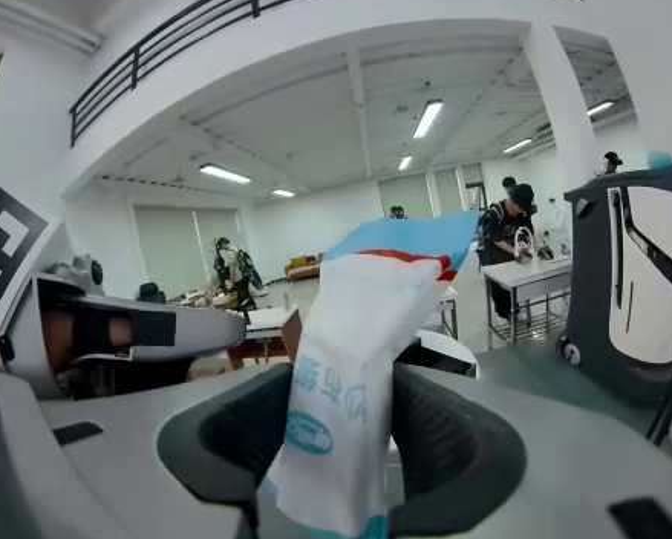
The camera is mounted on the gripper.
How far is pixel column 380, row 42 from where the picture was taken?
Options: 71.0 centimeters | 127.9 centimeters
127.9 centimeters
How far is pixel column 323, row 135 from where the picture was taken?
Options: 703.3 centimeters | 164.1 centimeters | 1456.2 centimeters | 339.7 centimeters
339.7 centimeters
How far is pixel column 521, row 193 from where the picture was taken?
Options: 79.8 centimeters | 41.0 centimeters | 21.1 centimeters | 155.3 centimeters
155.3 centimeters
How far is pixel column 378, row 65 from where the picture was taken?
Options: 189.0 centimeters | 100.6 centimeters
189.0 centimeters
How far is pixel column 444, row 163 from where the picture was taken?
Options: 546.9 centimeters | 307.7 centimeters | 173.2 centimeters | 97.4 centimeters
546.9 centimeters
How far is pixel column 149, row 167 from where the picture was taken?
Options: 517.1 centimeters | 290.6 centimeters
290.6 centimeters
